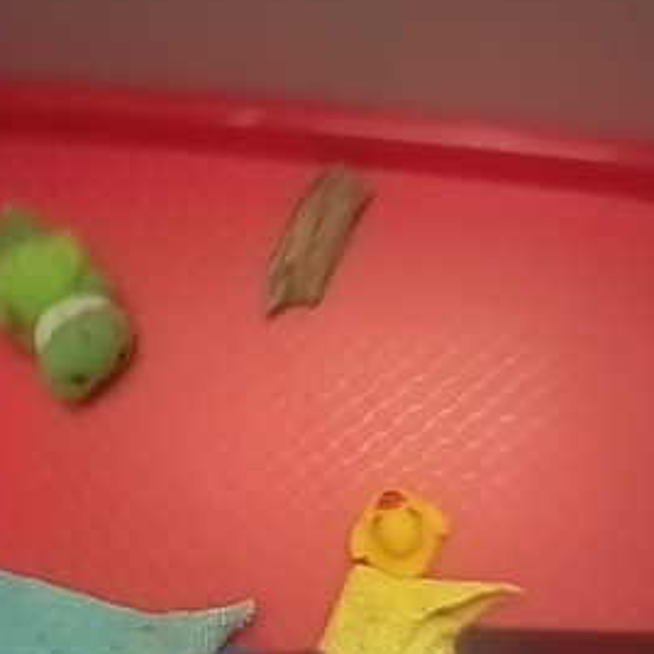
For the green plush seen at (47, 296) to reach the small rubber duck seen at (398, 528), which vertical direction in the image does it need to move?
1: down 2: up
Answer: 1
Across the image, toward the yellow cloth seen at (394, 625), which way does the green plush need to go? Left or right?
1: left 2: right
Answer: 2
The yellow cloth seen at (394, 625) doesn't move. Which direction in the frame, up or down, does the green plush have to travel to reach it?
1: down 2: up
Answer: 1
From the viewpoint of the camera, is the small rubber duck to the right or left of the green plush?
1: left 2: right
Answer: 2
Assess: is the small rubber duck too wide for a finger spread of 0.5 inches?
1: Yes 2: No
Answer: 1
